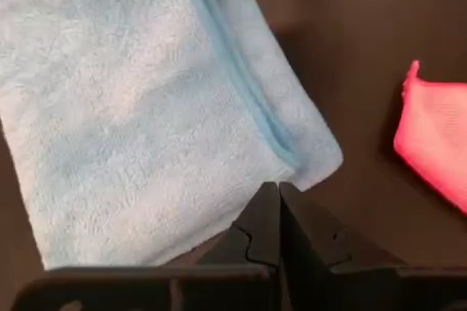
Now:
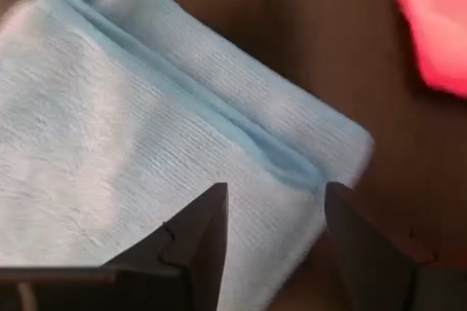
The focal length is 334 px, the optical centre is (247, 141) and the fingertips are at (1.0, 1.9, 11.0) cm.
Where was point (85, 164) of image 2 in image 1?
[125, 68]
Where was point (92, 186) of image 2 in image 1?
[123, 87]
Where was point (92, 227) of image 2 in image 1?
[106, 118]
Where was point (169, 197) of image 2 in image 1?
[179, 127]
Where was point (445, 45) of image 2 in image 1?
[417, 130]
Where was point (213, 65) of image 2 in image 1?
[259, 52]
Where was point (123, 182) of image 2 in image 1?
[149, 97]
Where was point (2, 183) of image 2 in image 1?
[47, 45]
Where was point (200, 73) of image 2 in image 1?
[247, 52]
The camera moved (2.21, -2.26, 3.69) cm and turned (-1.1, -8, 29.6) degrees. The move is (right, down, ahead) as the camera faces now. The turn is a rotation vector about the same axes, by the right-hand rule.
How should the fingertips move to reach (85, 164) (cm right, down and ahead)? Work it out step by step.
Match in image 1: (125, 68)
Lens distortion: small
Corrected for the turn = (125, 68) rotated by (1.1, 8, -29.6) degrees = (153, 120)
Disparity in x = 153 - 85 = 68 px
Pixels from centre = 153 - 247 = -94 px
Depth = (focal length · move right - pixels from centre · move ahead) / disparity = (334 · 2.21 - (-94) · 3.69) / 68 = (738.14 - (-346.86)) / 68 = 1085 / 68 = 16.0 cm
Right of the camera = (x - centre x) · depth / focal length = (85 - 247) · 16.0 / 334 = -7.8 cm
Down from the camera = (y - centre y) · depth / focal length = (164 - 141) · 16.0 / 334 = 1.1 cm
Offset = (right, down, depth) - fingertips = (-7.8, 1.1, 16.0) - (1.0, 1.9, 11.0) = (-8.8, -0.8, 5.0) cm
If I closed now, would that point be between the fingertips? no
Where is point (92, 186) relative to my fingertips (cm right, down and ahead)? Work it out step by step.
Match in image 1: (123, 87)
Lens distortion: small
Corrected for the turn = (123, 87) rotated by (1.1, 8, -29.6) degrees = (160, 137)
Disparity in x = 160 - 92 = 68 px
Pixels from centre = 160 - 247 = -87 px
Depth = (focal length · move right - pixels from centre · move ahead) / disparity = (334 · 2.21 - (-87) · 3.69) / 68 = (738.14 - (-321.03)) / 68 = 1059.17 / 68 = 15.6 cm
Right of the camera = (x - centre x) · depth / focal length = (92 - 247) · 15.6 / 334 = -7.2 cm
Down from the camera = (y - centre y) · depth / focal length = (186 - 141) · 15.6 / 334 = 2.1 cm
Offset = (right, down, depth) - fingertips = (-7.2, 2.1, 15.6) - (1.0, 1.9, 11.0) = (-8.2, 0.2, 4.6) cm
If I closed now, would that point be between the fingertips? no
